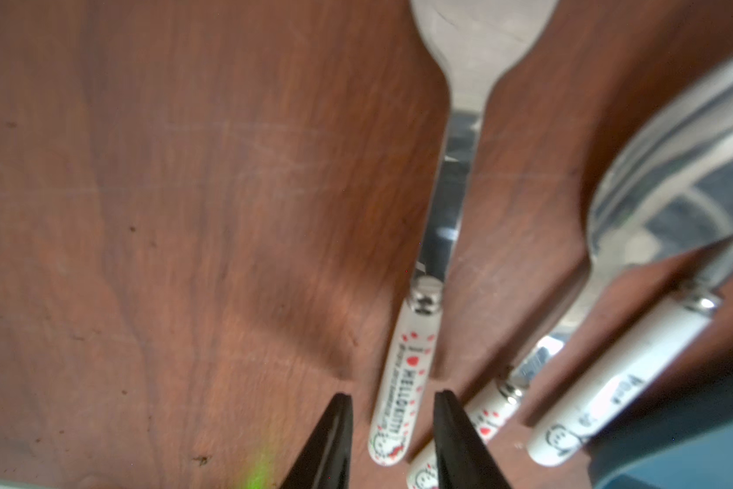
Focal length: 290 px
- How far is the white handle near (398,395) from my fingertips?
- approx. 0.8 cm
